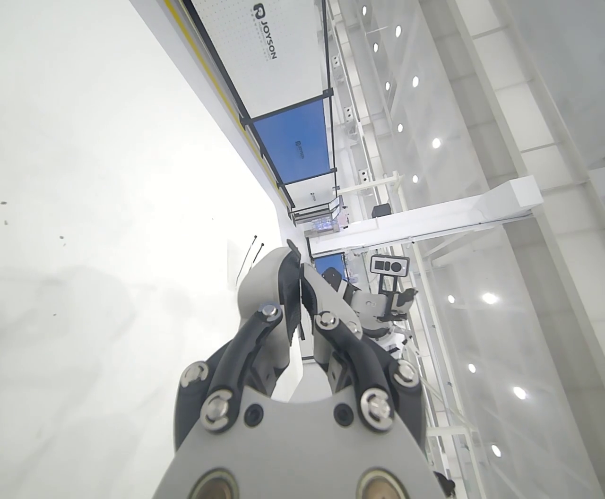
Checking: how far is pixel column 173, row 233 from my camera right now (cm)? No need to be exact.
Around 24 centimeters.
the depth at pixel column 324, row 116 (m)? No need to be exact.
Approximately 1.91 meters.
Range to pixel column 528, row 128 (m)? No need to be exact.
Around 2.48 meters.
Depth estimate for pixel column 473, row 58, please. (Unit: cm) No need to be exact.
It's about 284 centimeters away.
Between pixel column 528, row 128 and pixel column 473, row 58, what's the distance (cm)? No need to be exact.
approx 125 centimeters
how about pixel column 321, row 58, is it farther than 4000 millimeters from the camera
No
